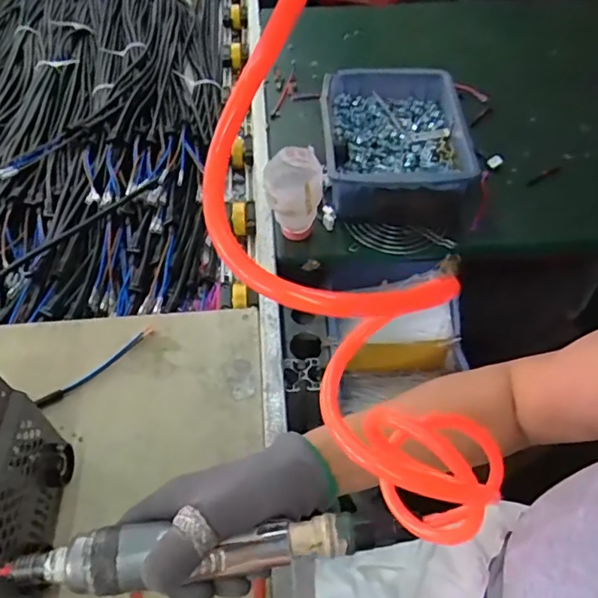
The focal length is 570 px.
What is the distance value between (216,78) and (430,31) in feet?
1.41

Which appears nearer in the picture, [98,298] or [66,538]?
[66,538]

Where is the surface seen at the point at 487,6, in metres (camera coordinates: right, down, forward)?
(0.340, -0.527, 1.023)

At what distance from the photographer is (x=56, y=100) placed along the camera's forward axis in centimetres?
101.3

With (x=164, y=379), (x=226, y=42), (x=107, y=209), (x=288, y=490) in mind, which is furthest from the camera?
(x=226, y=42)

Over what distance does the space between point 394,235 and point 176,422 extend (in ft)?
1.15

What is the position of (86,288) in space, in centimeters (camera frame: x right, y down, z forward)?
(-27.9, -1.3, 74.6)

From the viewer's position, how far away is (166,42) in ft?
3.62

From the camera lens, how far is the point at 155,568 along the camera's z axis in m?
0.33

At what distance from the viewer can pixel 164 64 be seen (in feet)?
3.54

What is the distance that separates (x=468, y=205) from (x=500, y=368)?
33.7cm

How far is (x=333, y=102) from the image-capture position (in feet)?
2.67

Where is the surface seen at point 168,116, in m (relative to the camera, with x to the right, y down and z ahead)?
(-0.231, -0.324, 1.007)

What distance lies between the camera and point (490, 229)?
28.40 inches

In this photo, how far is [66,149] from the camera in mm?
929

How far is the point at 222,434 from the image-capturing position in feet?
1.89

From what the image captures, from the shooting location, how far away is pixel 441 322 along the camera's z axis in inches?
27.40

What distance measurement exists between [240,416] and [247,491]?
0.21 m

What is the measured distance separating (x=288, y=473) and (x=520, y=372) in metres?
0.20

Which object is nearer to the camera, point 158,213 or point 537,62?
point 158,213

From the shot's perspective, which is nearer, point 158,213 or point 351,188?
point 351,188

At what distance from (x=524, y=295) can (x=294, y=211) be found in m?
0.53

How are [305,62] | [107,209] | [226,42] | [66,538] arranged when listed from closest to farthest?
[66,538] < [107,209] < [305,62] < [226,42]
